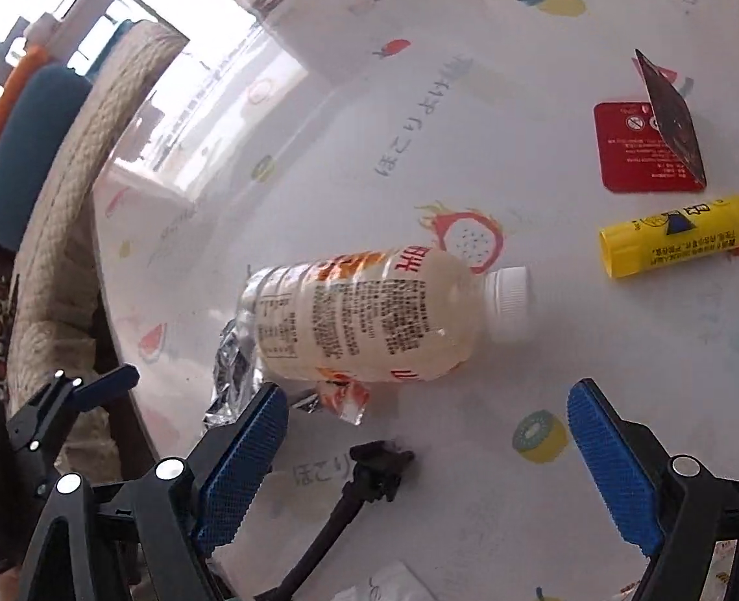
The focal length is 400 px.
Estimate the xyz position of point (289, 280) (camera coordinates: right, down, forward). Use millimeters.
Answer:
(-38, -9, 188)

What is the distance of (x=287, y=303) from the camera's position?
0.597ft

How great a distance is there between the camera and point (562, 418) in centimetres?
17.0

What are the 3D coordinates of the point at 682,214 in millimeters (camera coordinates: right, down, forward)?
(141, -38, 137)

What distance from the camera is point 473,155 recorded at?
224 mm

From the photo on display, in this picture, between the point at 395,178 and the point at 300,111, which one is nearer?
the point at 395,178

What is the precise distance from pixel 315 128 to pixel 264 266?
4.61 inches

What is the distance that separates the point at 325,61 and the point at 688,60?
0.302m

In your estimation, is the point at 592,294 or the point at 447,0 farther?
the point at 447,0

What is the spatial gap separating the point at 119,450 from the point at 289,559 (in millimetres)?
915

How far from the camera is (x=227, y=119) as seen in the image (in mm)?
375

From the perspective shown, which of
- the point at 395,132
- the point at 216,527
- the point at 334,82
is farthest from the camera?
the point at 334,82

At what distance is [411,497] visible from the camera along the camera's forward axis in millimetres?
198

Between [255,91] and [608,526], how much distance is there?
0.458 metres

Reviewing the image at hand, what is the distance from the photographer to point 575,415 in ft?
0.350

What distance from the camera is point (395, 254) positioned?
170 mm

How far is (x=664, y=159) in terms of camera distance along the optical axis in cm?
16.4

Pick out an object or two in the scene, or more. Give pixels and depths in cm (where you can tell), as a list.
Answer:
- beige sofa [79, 222]
- foil bag [231, 372]
- yellow glue stick [689, 233]: 13.3 cm
- bottle [371, 323]: 15.9 cm
- black tripod leg [345, 508]: 19.4 cm
- red card [650, 145]: 16.9 cm
